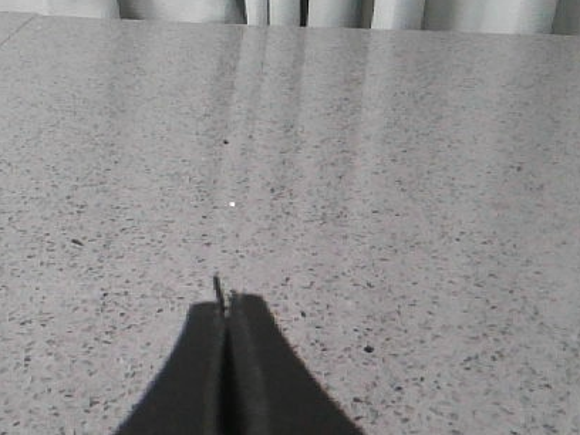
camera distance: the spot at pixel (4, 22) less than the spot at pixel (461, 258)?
no
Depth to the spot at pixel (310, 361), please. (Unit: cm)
23.7 centimeters
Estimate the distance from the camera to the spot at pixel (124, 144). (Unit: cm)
37.0 centimeters
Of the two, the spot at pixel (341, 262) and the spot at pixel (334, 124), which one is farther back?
the spot at pixel (334, 124)
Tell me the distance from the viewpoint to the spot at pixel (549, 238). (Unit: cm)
31.6 centimeters
